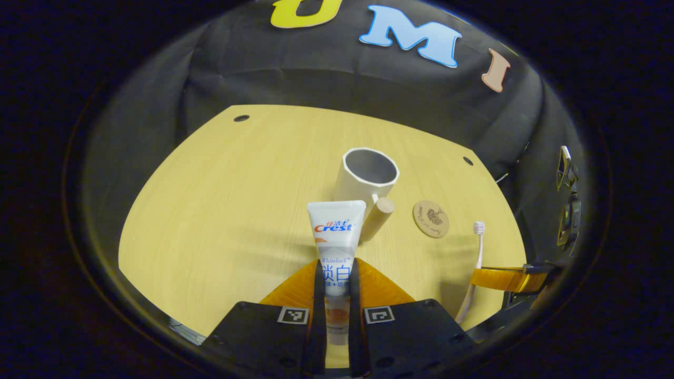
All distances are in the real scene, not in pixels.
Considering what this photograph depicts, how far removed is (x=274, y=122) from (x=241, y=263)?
460 mm

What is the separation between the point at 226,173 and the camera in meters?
0.30

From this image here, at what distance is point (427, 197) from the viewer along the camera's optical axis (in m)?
0.35

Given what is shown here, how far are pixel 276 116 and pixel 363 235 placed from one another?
0.53 m

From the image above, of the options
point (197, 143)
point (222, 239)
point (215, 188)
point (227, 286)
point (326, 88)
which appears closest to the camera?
point (227, 286)

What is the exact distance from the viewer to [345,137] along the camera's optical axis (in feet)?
1.48

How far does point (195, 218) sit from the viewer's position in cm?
21.9

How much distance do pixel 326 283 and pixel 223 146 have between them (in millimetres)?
439

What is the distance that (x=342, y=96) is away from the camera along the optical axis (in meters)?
0.54

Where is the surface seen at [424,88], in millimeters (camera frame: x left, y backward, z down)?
(-331, -449, -458)

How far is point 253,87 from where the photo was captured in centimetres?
50.1

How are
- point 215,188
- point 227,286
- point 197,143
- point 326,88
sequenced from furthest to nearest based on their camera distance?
point 326,88, point 197,143, point 215,188, point 227,286

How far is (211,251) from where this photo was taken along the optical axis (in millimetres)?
194

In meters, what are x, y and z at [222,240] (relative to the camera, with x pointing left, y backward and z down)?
(0.179, -0.211, 0.081)

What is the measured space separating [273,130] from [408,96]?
506 millimetres

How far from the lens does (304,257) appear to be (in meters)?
0.22

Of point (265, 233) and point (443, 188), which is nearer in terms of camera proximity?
point (265, 233)

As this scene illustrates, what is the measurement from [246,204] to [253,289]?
16.2 cm

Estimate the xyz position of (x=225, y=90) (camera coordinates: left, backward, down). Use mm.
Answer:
(512, -493, -547)

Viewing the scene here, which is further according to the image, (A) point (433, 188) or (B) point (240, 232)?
(A) point (433, 188)

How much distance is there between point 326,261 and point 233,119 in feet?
2.01

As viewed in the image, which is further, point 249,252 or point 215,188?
point 215,188

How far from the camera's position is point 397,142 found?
19.30 inches
